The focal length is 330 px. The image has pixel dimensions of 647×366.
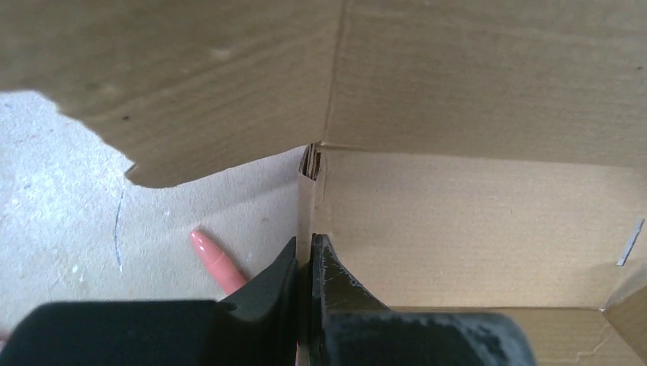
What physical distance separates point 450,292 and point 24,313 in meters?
0.20

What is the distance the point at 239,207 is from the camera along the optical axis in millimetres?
161

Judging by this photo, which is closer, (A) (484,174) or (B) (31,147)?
(B) (31,147)

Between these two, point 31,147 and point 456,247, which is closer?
point 31,147

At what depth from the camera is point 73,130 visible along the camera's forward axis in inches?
5.26

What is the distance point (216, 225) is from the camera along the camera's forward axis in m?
0.16

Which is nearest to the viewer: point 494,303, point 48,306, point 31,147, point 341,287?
point 48,306

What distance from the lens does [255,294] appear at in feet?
0.28

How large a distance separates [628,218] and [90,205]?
0.27 m

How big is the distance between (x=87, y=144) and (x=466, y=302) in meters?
0.21

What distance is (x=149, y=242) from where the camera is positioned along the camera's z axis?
14.9 cm

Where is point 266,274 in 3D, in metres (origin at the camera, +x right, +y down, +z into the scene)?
(-0.019, 0.028, 0.100)

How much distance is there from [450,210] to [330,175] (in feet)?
0.22

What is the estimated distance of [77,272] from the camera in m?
0.14

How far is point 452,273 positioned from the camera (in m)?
0.18

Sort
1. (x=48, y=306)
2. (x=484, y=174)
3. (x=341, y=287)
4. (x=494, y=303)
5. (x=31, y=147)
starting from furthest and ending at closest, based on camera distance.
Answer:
1. (x=494, y=303)
2. (x=484, y=174)
3. (x=31, y=147)
4. (x=341, y=287)
5. (x=48, y=306)

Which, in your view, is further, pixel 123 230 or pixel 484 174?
pixel 484 174

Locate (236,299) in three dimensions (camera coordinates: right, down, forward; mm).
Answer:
(-23, 29, 82)

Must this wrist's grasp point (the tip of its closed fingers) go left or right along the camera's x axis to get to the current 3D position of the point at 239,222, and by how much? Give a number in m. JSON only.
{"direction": "left", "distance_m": 0.036}

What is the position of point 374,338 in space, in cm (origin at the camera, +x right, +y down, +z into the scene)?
(0.5, 1.5, 3.2)

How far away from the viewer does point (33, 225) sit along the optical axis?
5.26 inches

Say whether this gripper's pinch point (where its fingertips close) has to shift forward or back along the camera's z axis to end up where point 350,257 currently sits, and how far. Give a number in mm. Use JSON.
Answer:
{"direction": "forward", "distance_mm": 25}

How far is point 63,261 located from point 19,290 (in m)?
0.02

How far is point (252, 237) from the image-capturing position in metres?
0.17

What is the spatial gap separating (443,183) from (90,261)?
0.17 m

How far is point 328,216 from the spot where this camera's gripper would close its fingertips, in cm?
2.0

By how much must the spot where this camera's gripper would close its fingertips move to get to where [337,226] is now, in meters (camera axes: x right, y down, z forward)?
(0.012, -0.003, 0.019)
